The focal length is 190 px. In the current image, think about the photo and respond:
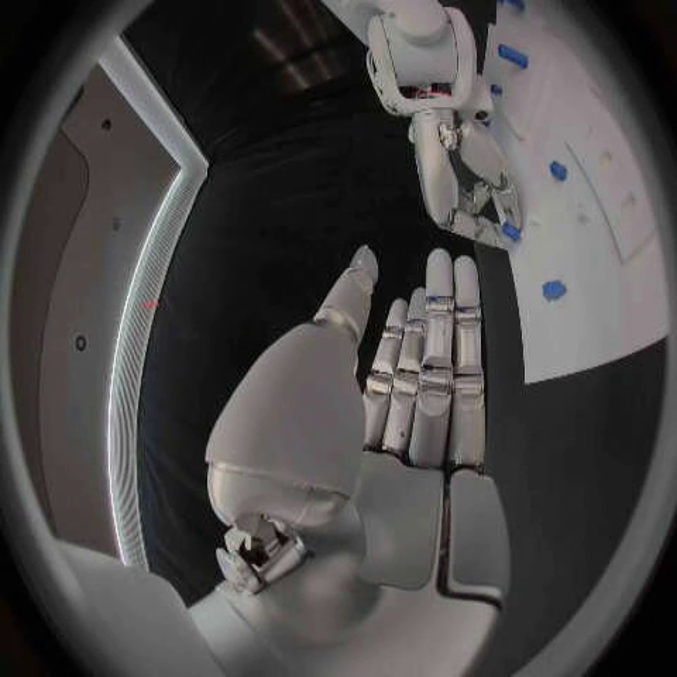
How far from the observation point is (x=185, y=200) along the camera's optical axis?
1.04 m

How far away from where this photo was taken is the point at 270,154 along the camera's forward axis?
102.5cm

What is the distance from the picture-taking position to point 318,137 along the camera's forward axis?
3.166 ft

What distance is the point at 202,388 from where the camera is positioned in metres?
0.74

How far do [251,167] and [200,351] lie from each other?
3.352 ft

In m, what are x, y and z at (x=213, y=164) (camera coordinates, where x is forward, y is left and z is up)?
(1.213, 1.133, 1.229)

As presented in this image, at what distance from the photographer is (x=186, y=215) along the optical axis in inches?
41.79

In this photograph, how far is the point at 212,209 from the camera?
102.6 cm

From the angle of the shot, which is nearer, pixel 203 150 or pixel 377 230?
pixel 377 230

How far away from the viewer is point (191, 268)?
928mm

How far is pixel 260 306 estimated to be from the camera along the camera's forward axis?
0.76 m

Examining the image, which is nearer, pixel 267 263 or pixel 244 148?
pixel 267 263

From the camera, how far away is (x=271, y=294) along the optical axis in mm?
763

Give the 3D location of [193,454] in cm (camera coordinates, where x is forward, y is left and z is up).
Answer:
(67.3, 68.2, -43.1)

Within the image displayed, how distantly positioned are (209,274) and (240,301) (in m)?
0.31

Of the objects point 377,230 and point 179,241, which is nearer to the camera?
point 377,230

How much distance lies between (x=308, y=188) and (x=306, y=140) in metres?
0.43

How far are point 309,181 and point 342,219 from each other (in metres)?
0.32

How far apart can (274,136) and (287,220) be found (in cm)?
82.4

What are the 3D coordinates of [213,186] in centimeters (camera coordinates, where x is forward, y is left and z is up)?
(110.4, 97.6, 92.1)

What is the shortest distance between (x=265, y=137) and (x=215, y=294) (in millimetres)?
1089
